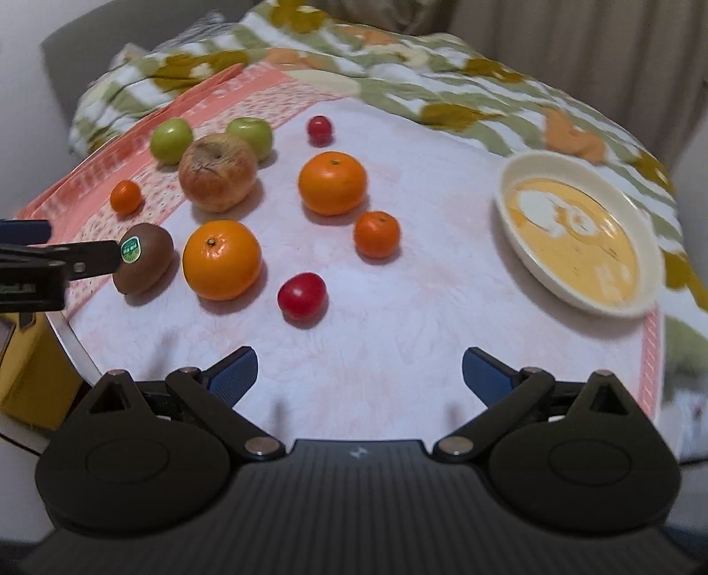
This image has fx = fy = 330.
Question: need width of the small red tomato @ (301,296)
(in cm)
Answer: 3 cm.

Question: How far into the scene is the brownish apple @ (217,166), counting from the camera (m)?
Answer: 0.24 m.

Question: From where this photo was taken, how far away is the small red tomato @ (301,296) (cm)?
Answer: 21 cm.

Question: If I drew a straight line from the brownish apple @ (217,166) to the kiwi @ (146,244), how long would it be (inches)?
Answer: 3 in.

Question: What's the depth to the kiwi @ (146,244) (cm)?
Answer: 21 cm.

